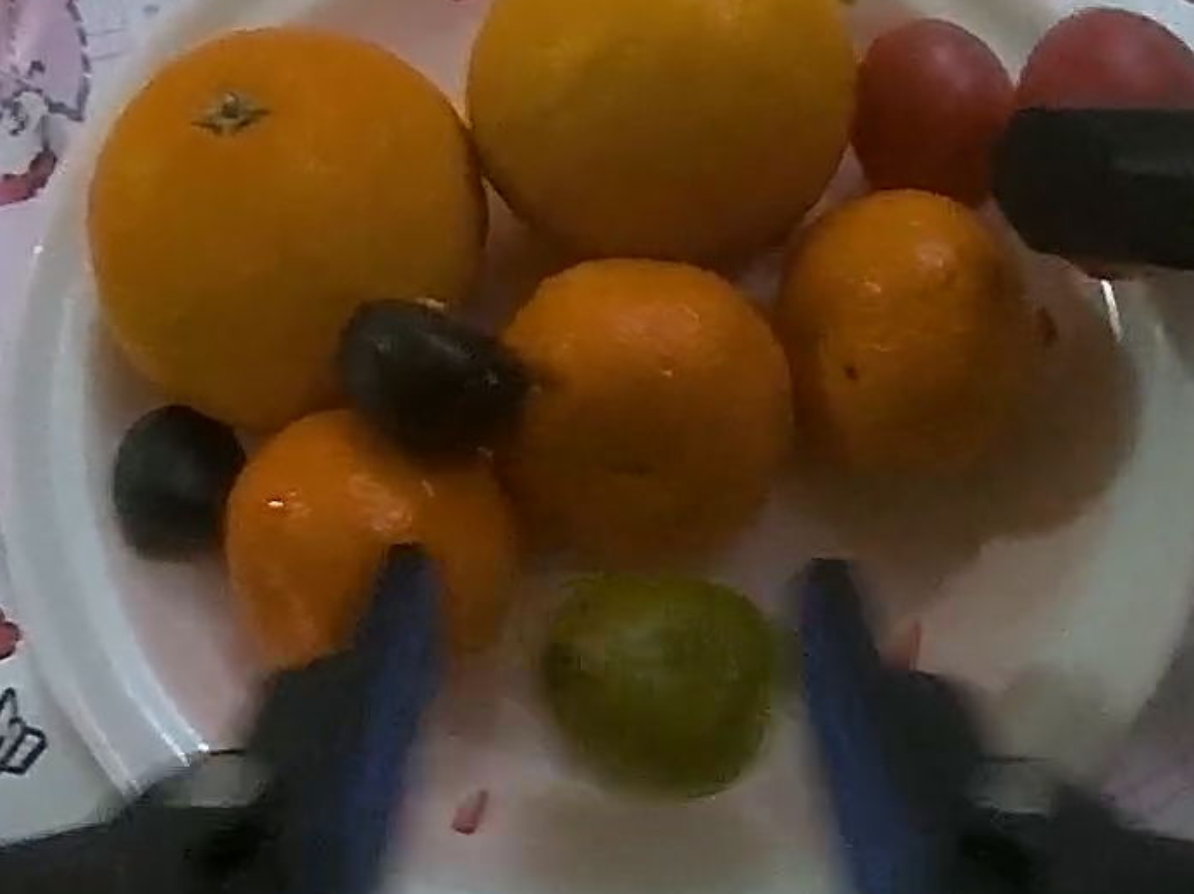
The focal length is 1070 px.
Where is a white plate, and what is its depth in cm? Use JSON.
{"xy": [1106, 658], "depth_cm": 13.5}
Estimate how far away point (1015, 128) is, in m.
0.125
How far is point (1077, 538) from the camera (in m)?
0.149
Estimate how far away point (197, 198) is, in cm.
13.7
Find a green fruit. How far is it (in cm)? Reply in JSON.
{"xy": [659, 684], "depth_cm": 13.4}
